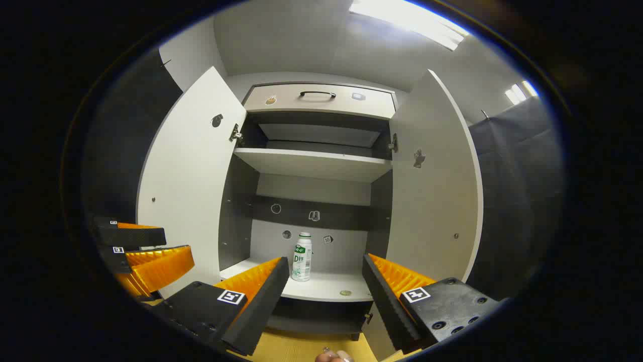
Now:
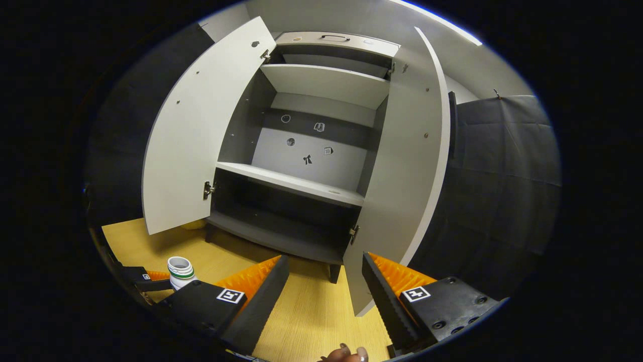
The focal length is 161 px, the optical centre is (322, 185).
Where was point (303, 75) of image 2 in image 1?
[287, 161]
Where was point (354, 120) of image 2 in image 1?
[350, 201]
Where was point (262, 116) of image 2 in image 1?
[250, 207]
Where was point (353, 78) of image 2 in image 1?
[348, 163]
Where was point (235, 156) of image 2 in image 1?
[233, 259]
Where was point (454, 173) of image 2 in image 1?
hidden
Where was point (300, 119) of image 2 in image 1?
[291, 207]
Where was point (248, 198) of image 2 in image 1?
hidden
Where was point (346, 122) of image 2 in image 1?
[342, 206]
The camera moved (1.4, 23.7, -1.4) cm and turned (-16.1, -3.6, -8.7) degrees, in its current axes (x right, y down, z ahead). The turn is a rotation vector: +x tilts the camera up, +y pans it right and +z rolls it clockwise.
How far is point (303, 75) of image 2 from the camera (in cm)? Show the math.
Same point in image 1: (287, 161)
Lens distortion: too large to triangulate
Estimated depth ≈ 47.2 cm
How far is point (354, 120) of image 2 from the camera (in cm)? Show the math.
Same point in image 1: (350, 201)
Lens distortion: too large to triangulate
Estimated depth ≈ 64.6 cm
